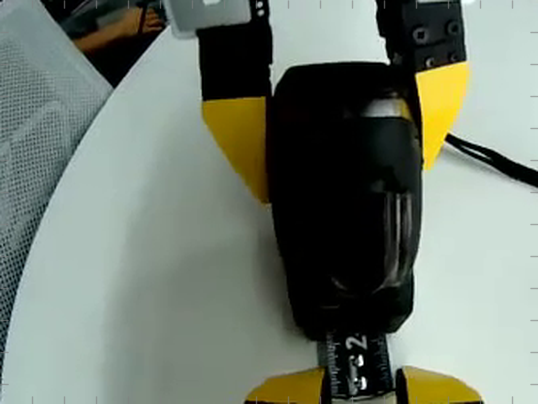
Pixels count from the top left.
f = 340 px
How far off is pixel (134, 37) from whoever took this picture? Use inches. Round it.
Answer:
32
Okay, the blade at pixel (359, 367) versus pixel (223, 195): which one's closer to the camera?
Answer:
blade at pixel (359, 367)
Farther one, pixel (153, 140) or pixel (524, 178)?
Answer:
pixel (153, 140)
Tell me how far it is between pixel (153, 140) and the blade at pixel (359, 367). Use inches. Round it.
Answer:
8
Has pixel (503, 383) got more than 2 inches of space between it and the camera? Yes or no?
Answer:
yes
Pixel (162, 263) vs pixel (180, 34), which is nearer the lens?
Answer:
pixel (180, 34)
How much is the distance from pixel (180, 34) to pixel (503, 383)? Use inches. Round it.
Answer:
7
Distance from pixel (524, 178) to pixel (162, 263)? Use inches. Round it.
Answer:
8
